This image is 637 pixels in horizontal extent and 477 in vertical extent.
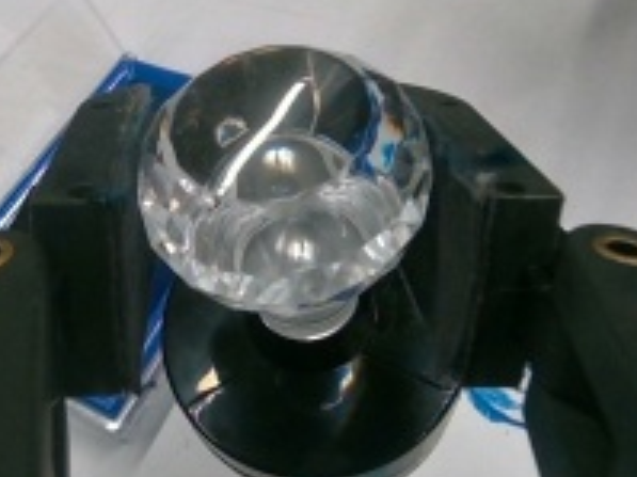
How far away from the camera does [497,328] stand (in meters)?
0.090

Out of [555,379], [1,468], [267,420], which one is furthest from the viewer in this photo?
[267,420]

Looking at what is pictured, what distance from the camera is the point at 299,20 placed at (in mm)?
316

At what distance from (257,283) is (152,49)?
256 millimetres

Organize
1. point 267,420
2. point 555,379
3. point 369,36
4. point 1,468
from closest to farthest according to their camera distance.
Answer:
point 1,468 → point 555,379 → point 267,420 → point 369,36

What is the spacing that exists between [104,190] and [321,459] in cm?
5.0

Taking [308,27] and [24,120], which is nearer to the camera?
[24,120]

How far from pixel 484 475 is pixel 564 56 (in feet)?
0.579

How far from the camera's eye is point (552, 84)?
0.286 meters

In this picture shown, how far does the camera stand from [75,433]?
8.35 inches

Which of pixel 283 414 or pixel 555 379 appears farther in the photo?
pixel 283 414

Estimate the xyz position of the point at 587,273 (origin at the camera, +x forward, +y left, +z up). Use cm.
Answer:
(7.7, -2.8, -0.4)

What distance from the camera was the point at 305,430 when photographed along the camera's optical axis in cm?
10.3

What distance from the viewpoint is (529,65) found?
0.293m

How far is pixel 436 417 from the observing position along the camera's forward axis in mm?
105

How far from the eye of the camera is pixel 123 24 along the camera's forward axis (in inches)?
12.70

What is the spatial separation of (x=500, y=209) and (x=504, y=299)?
0.040ft

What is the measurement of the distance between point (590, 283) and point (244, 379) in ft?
0.170

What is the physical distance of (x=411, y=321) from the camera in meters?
0.109

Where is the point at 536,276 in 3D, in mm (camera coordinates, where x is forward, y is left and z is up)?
(86, -25, -4)

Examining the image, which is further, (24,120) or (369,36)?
(369,36)

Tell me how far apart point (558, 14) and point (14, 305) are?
29.6cm

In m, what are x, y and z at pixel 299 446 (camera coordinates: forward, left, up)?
(0.102, 0.003, -0.030)
